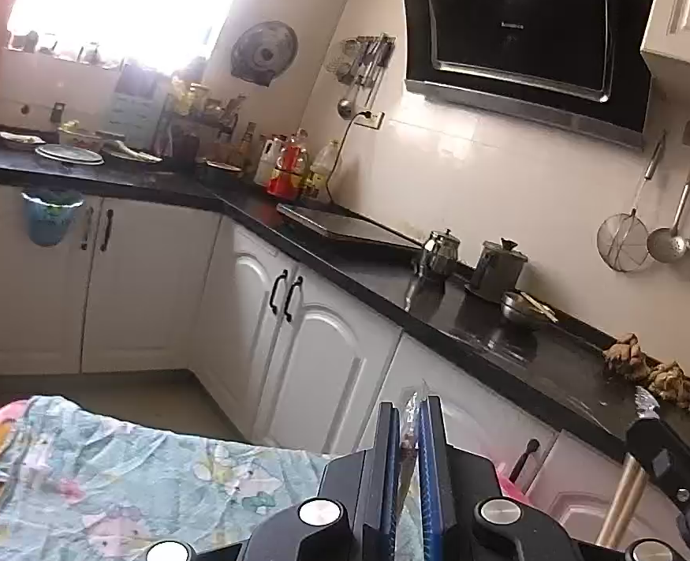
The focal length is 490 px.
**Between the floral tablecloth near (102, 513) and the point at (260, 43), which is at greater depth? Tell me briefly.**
The point at (260, 43) is deeper.

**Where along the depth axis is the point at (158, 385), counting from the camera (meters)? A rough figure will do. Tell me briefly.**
It's about 1.6 meters away.

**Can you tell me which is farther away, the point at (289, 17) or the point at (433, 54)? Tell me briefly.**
The point at (289, 17) is the farther one.

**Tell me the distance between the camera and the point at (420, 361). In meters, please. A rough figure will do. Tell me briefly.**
It's roughly 1.0 meters from the lens.

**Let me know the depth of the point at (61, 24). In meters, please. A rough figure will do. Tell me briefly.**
It's roughly 1.4 meters from the lens.

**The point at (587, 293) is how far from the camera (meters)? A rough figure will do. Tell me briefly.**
I'd estimate 1.2 meters.

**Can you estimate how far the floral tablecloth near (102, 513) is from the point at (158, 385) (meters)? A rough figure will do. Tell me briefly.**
My estimate is 1.2 meters.

